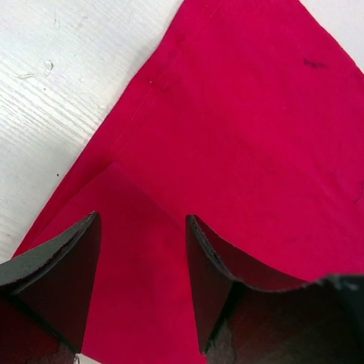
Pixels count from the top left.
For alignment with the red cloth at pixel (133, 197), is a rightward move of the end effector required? no
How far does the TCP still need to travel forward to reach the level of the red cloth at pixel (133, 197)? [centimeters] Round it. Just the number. 5
